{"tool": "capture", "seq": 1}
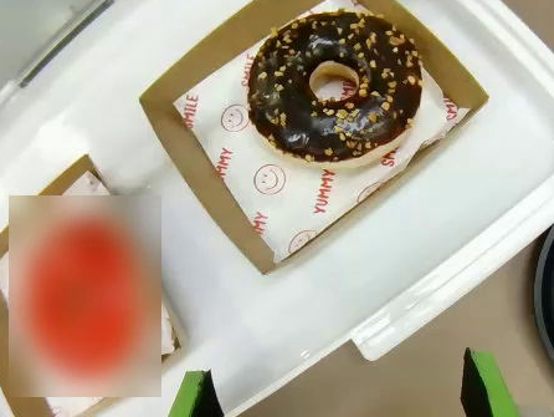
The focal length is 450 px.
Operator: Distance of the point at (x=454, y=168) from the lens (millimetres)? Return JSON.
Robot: {"value_mm": 228}
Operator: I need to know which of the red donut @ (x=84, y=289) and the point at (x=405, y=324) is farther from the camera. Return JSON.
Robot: {"value": "red donut @ (x=84, y=289)"}
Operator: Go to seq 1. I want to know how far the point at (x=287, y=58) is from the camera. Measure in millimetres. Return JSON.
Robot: {"value_mm": 229}
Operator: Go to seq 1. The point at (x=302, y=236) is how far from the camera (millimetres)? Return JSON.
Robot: {"value_mm": 238}
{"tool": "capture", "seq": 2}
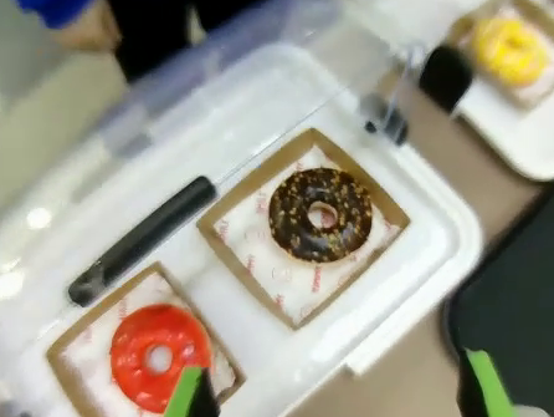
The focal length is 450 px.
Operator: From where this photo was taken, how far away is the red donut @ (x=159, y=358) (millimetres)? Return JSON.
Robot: {"value_mm": 361}
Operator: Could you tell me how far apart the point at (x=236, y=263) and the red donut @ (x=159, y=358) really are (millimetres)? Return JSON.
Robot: {"value_mm": 107}
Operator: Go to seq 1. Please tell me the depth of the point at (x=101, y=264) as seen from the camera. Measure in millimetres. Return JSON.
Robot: {"value_mm": 232}
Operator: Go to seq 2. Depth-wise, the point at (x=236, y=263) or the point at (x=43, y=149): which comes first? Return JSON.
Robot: {"value": "point at (x=236, y=263)"}
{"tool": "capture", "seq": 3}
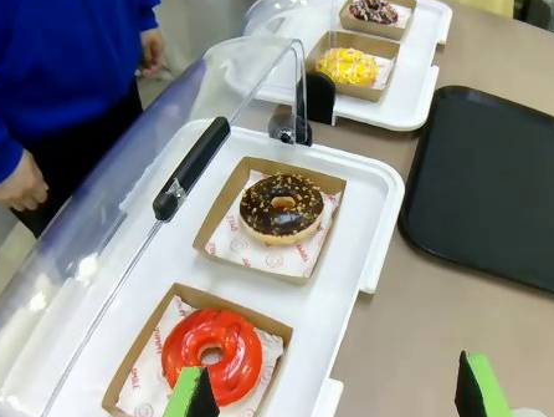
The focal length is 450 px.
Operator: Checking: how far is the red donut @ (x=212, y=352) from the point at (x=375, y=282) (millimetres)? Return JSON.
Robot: {"value_mm": 176}
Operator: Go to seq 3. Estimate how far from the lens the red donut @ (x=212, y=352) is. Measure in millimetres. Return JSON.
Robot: {"value_mm": 410}
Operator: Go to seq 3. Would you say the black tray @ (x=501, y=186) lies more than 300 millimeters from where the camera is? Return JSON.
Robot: {"value": true}
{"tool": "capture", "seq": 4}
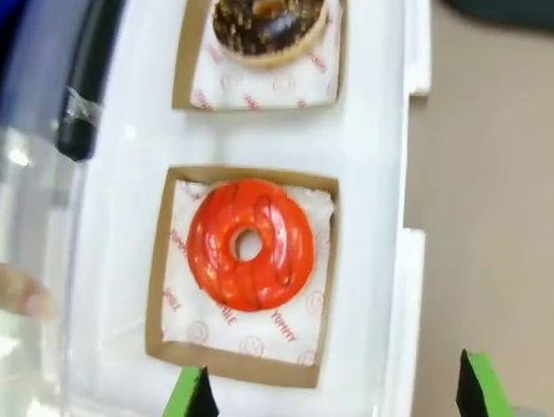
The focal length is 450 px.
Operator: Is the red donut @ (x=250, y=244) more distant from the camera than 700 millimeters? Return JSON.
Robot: {"value": false}
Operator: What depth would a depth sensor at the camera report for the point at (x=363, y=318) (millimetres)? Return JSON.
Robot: {"value_mm": 307}
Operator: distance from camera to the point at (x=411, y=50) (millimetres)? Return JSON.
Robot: {"value_mm": 309}
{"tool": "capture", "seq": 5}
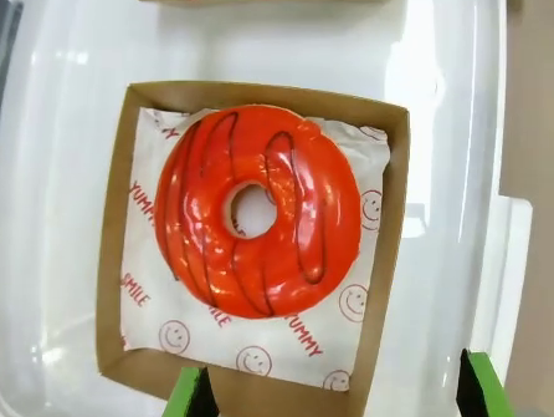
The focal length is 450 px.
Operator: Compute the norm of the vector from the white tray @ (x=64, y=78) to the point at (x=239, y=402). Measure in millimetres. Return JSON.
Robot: {"value_mm": 211}
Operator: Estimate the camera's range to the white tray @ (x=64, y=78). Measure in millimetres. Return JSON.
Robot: {"value_mm": 249}
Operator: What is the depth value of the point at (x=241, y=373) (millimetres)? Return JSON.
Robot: {"value_mm": 217}
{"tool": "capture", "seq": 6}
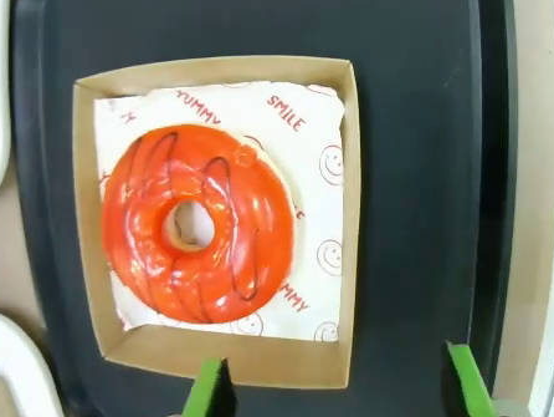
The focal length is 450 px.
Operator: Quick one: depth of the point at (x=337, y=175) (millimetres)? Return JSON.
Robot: {"value_mm": 201}
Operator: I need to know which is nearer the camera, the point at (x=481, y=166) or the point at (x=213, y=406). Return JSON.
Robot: {"value": "point at (x=213, y=406)"}
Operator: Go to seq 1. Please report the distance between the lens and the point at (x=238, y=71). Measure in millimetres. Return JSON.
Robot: {"value_mm": 266}
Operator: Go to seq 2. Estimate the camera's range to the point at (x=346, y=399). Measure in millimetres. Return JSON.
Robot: {"value_mm": 370}
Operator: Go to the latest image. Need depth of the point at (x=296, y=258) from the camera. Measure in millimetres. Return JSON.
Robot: {"value_mm": 215}
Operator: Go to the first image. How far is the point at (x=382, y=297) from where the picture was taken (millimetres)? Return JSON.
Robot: {"value_mm": 222}
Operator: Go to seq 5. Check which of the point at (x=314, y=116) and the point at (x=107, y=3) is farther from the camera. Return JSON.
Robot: {"value": "point at (x=107, y=3)"}
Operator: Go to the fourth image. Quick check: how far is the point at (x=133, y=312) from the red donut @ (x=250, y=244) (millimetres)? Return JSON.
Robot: {"value_mm": 120}
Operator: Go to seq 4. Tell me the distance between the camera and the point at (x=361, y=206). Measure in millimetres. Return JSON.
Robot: {"value_mm": 320}
